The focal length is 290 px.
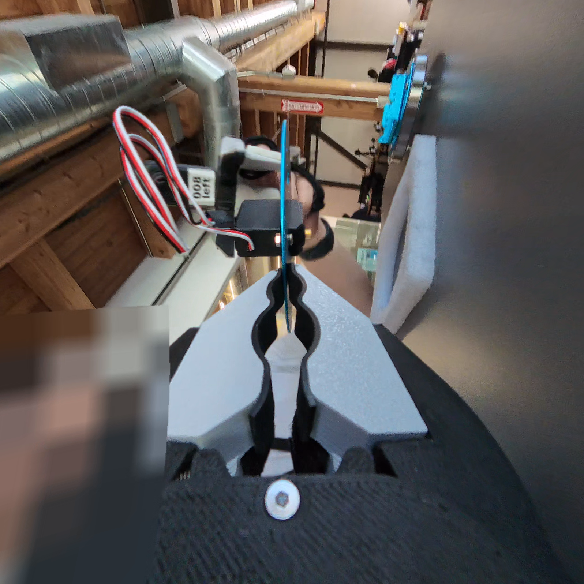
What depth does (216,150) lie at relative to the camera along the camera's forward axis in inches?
111.84

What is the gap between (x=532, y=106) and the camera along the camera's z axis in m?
0.093

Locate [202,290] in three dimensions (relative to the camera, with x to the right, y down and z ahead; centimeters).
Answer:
(-97.4, -2.2, 317.8)

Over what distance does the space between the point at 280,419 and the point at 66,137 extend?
235.1cm

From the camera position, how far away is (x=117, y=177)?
6.887 ft

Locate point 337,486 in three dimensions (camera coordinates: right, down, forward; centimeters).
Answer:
(0.8, 3.4, 5.2)

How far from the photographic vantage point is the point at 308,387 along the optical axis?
2.94 inches

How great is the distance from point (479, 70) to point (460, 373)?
147 mm

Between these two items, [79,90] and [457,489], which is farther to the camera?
[79,90]

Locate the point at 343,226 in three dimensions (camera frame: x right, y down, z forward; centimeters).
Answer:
(69.4, -89.5, 403.1)

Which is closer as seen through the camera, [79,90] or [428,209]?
[428,209]

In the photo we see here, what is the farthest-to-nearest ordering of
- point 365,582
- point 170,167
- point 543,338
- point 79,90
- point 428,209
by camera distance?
point 79,90, point 170,167, point 428,209, point 543,338, point 365,582

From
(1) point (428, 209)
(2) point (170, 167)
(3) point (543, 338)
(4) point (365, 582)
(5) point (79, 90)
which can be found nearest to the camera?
(4) point (365, 582)

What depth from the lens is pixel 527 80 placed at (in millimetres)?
99

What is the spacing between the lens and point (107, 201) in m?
2.759

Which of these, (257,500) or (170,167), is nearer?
(257,500)

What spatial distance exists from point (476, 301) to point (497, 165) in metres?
0.051

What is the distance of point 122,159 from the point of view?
18.2 cm

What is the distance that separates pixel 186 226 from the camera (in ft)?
12.699

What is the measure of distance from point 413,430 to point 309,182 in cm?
30.1

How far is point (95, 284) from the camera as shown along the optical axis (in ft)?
9.041

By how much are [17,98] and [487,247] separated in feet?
6.396

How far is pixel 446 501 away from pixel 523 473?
28 mm
